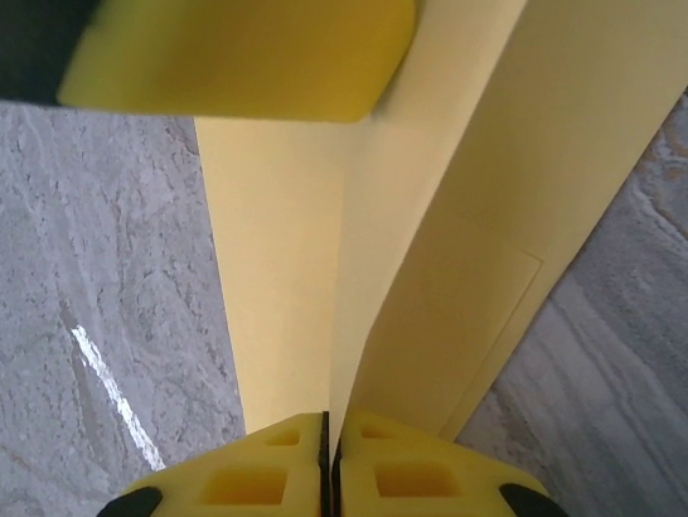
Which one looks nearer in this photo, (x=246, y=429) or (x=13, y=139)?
(x=246, y=429)

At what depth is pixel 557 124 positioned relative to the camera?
83 mm

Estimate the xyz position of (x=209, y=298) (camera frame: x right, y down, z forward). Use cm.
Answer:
(-3.1, 0.9, 11.3)

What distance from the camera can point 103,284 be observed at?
12.8 cm

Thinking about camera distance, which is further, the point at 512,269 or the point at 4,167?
the point at 4,167

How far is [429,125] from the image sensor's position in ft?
0.31

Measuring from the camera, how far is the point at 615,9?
0.260 feet

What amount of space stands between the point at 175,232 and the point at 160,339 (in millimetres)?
26

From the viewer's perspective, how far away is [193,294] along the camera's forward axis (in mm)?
115

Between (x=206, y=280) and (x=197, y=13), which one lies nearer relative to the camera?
(x=197, y=13)

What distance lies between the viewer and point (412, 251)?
3.76 inches

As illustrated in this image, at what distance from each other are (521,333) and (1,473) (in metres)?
0.15

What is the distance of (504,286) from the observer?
0.09 metres

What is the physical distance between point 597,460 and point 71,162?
14.3 cm

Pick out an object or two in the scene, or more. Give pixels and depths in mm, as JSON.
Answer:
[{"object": "paper", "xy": [425, 260], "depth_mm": 94}]

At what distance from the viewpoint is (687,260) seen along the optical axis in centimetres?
7.5

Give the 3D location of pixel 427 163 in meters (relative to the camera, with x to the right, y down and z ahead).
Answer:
(0.016, -0.018, 0.095)
